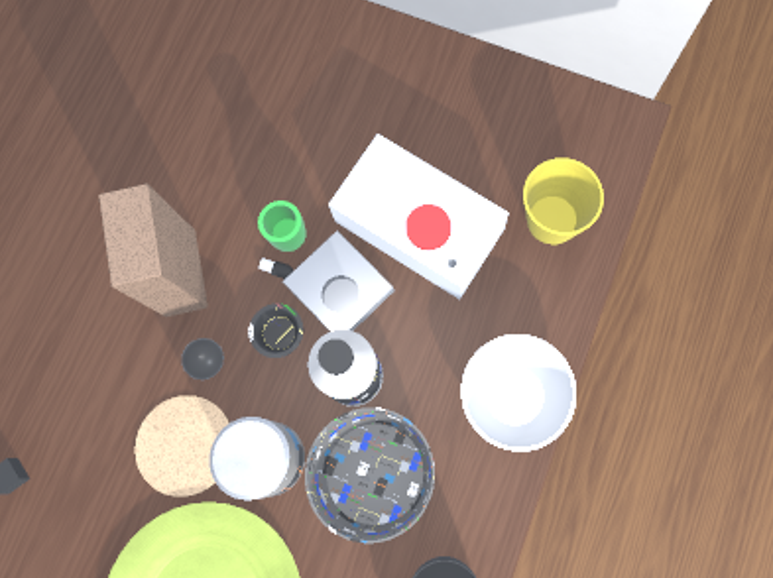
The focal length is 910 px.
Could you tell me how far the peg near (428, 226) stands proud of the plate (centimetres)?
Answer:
1
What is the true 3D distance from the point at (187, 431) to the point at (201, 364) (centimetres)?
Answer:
8
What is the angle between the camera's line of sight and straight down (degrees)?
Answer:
11
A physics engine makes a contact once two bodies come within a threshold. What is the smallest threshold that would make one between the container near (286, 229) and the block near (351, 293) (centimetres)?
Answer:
2
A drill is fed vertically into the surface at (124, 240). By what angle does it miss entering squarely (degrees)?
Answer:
0
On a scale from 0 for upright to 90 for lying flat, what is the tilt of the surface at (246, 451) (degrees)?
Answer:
90
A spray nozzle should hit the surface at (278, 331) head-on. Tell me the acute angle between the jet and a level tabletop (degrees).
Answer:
89
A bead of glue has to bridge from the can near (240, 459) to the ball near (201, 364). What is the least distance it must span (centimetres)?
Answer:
6
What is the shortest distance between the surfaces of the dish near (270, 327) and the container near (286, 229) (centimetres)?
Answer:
6
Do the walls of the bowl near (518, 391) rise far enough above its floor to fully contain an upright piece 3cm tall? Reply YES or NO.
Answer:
YES.
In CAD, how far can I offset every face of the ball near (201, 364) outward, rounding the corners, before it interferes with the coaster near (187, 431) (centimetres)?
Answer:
2
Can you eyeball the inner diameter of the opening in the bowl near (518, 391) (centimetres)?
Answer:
11
